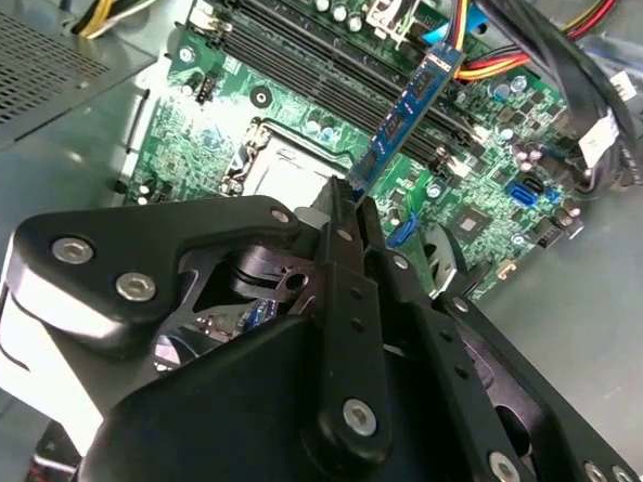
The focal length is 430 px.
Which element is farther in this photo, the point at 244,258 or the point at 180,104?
the point at 180,104

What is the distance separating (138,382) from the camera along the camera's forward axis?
7.0cm

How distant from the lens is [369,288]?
3.99 inches

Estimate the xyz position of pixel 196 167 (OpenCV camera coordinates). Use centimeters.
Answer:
(-7.5, -4.4, 25.7)

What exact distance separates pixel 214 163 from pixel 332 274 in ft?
0.584

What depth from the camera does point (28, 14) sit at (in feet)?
0.641

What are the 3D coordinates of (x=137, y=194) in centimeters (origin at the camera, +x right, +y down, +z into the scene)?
(-11.6, -2.9, 26.8)

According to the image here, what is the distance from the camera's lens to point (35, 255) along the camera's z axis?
0.067 meters

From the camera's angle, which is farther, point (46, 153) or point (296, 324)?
point (46, 153)

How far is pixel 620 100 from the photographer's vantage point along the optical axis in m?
0.169

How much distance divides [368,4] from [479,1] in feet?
0.183

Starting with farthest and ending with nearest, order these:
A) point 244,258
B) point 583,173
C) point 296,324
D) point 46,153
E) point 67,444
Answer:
1. point 583,173
2. point 67,444
3. point 46,153
4. point 244,258
5. point 296,324

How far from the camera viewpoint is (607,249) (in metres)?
0.234

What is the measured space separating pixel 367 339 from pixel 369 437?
0.073ft

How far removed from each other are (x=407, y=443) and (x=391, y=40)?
0.193 meters

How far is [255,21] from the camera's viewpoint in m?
0.205

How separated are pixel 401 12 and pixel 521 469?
0.557 feet

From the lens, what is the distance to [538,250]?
279 millimetres

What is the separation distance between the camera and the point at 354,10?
0.201 m

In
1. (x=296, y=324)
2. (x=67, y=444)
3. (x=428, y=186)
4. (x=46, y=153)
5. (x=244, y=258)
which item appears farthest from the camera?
(x=428, y=186)

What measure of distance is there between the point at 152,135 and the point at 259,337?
0.203m

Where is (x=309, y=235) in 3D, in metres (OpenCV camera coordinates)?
(-0.004, -0.002, 0.131)

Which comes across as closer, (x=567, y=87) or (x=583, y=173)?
(x=567, y=87)
